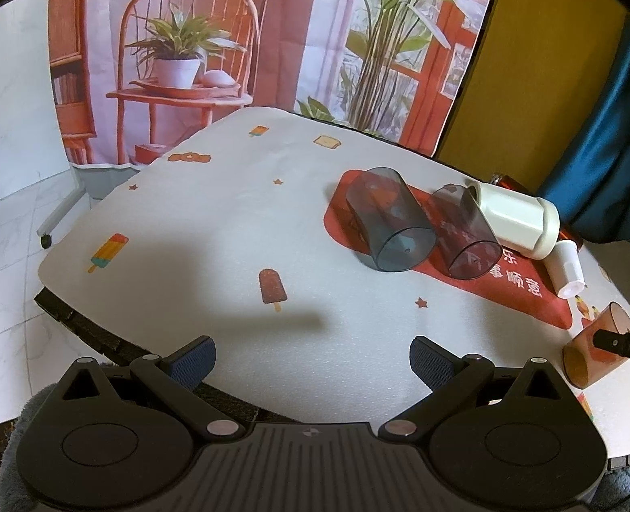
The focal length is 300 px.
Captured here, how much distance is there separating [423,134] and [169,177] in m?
0.620

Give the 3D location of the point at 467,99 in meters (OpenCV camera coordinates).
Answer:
(0.368, -0.382, 0.590)

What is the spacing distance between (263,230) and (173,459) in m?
0.262

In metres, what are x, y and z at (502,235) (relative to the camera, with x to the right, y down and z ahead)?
(0.246, -0.029, 0.340)

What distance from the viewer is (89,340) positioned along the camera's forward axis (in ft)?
0.593

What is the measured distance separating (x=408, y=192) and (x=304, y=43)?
0.524 metres

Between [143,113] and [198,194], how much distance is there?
0.623m

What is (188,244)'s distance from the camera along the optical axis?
0.265 metres

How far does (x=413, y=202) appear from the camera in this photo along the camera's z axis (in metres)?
0.280

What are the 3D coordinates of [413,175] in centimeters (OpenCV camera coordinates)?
(15.9, -13.0, 45.7)

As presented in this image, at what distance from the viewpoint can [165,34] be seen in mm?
533

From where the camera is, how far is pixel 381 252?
0.878 feet

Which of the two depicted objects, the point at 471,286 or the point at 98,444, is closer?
the point at 98,444

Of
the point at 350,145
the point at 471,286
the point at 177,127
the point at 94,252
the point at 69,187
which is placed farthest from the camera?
the point at 69,187

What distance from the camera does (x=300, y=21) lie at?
0.528m

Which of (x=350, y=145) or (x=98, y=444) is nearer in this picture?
(x=98, y=444)

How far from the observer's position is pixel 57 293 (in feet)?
0.638

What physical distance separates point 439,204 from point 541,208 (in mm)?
166

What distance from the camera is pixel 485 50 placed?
49.1cm

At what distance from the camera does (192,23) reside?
20.51 inches

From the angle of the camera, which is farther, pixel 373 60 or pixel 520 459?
pixel 373 60

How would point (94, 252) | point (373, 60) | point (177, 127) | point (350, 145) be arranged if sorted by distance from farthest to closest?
point (177, 127)
point (373, 60)
point (350, 145)
point (94, 252)

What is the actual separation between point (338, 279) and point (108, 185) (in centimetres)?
102.4
